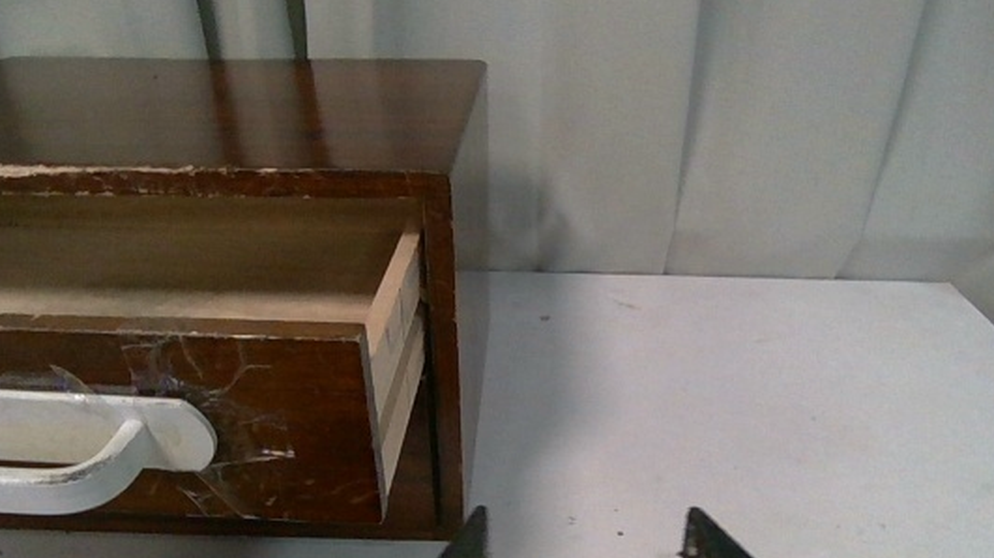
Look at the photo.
- the handle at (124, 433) horizontal side vs hand: left
- fingertip approach offset of the handle (millimetres): 115
